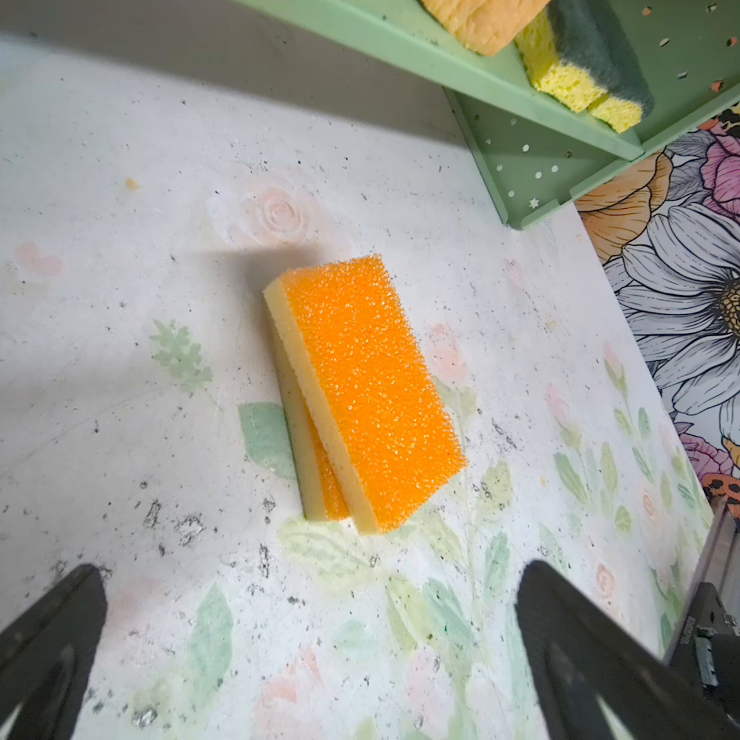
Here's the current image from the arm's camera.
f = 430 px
**Which half of the photo should I crop off to remove the top-tier green sponge near (575, 47), right or left?
a) right
b) left**
a) right

**Suppose a robot drags the top-tier green sponge near (575, 47) a little to the left. Relative to the image, is that toward the centre or away from the centre?
a) toward the centre
b) away from the centre**
a) toward the centre

